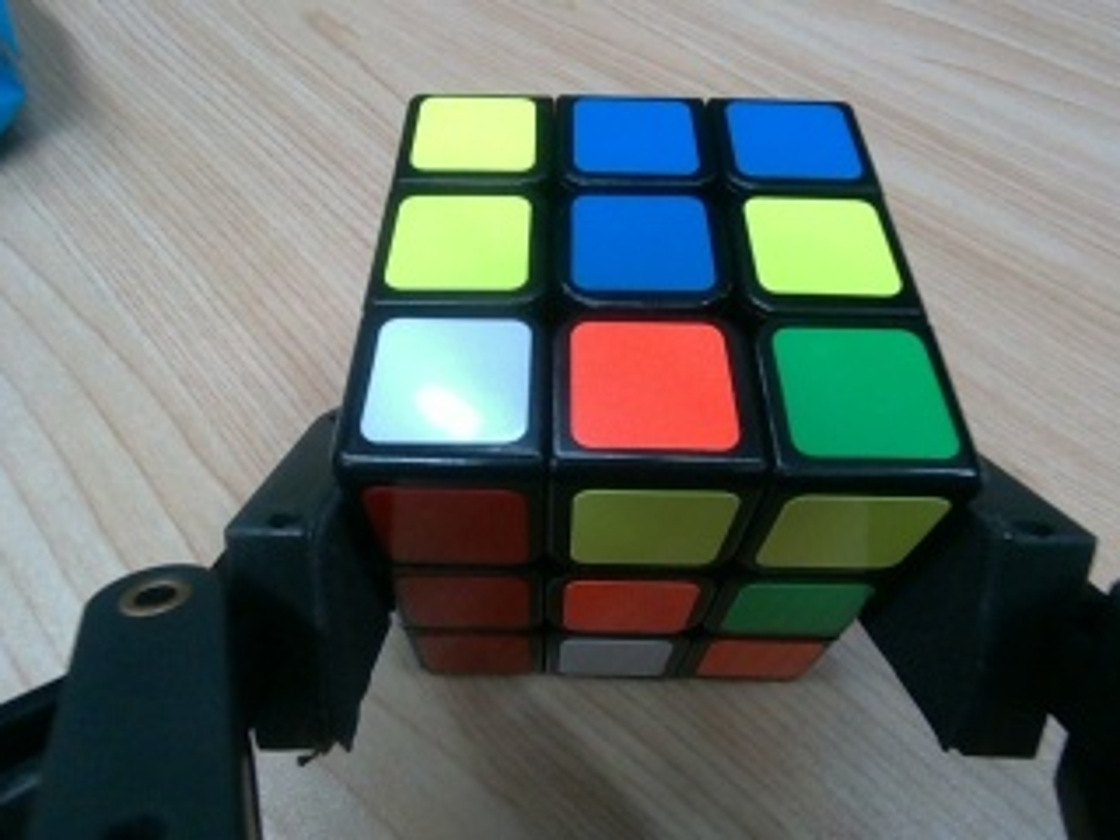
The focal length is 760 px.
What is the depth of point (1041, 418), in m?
0.134
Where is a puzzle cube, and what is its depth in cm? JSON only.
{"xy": [649, 376], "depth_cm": 6.7}
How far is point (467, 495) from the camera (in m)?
0.064
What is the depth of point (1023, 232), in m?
0.162
